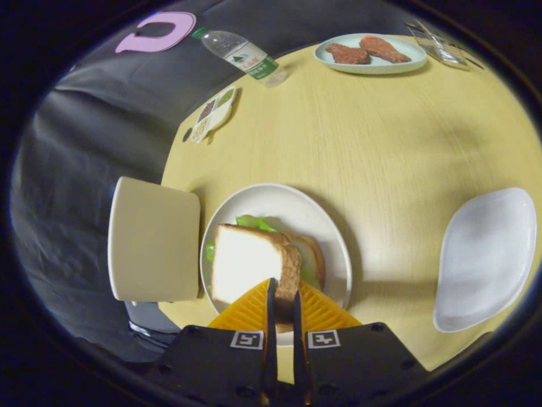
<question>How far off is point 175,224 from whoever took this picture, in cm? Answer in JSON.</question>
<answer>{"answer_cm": 27.9}</answer>
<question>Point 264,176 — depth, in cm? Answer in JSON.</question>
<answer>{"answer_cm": 25.1}</answer>
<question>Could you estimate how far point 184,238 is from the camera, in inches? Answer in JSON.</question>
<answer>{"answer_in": 11.3}</answer>
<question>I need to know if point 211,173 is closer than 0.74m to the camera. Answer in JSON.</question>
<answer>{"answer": true}</answer>
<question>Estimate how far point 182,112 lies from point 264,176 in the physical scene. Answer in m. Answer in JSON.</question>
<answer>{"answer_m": 0.670}</answer>
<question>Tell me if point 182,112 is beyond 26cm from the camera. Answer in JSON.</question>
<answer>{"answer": true}</answer>
